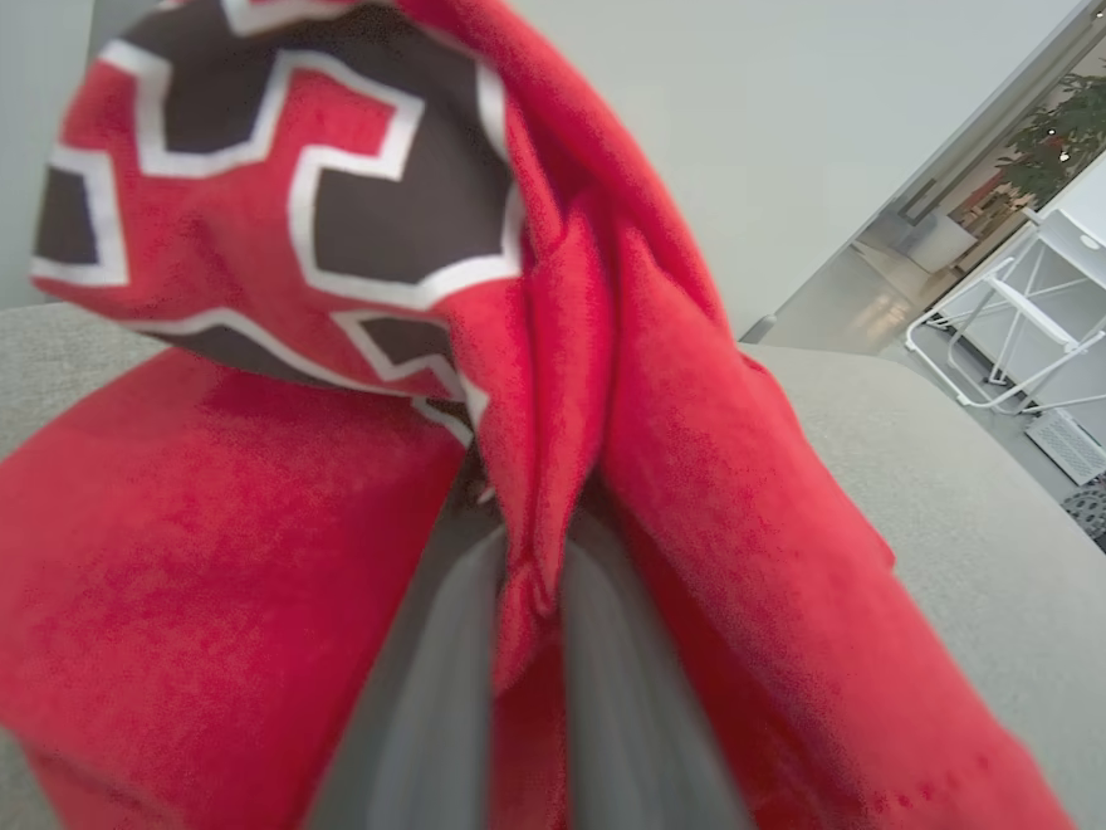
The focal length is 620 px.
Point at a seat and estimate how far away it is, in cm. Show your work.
Position in the image: (1055, 234)
Edges: (985, 269), (1072, 358)
Apparent size = sqrt((1072 - 985)^2 + (358 - 269)^2) = 124 px
Physical size: about 53.5 cm
Depth = focal length * physical size / apparent size = 620 * 53.5 / 124 = 267.5 cm
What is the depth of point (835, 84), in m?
0.735
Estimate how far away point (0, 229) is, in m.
0.466
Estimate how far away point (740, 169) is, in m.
0.781
